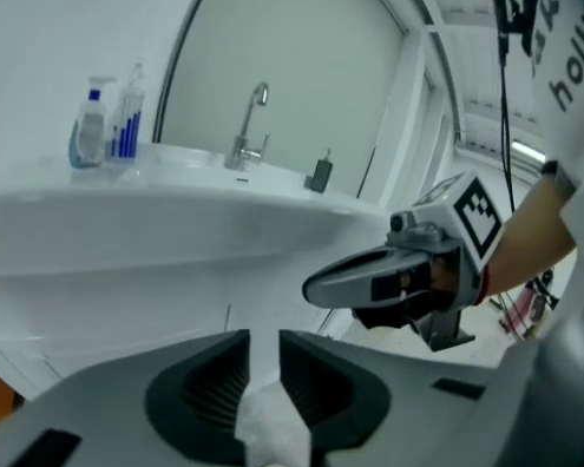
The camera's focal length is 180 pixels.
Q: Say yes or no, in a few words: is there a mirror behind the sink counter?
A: Yes, there is a mirror.
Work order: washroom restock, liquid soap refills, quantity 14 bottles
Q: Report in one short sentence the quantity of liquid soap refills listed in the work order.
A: The work order lists 14 bottles of liquid soap refills.
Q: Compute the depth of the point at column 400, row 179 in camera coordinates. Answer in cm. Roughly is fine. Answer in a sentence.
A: The depth is 195 centimetres.
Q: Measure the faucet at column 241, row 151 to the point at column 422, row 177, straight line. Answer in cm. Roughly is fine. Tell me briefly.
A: About 232 centimetres.
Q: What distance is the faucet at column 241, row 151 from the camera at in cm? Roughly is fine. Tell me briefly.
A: Roughly 50 centimetres from the viewpoint.
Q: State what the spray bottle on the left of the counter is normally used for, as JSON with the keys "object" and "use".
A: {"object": "spray bottle", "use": "spraying liquid, such as a cleaner"}
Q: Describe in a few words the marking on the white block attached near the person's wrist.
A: Black-and-white square fiducial-style pattern
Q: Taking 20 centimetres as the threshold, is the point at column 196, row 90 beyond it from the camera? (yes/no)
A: Yes
